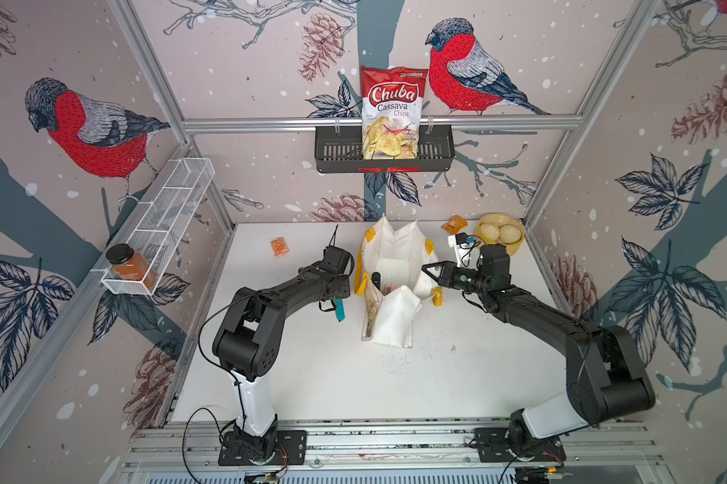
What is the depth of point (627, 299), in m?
0.82
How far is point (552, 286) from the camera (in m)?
1.10
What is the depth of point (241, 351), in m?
0.50
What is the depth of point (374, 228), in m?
0.90
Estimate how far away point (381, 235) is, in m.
0.98
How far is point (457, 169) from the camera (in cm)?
110.9
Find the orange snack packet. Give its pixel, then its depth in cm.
(279, 247), 113.7 cm
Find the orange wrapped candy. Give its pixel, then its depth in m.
(456, 223), 1.214 m
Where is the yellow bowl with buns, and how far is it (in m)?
(501, 229), 1.125 m
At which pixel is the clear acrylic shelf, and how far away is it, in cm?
(181, 184), 91.0 cm
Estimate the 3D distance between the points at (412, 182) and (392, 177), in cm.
8.1
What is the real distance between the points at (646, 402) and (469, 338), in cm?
49.0
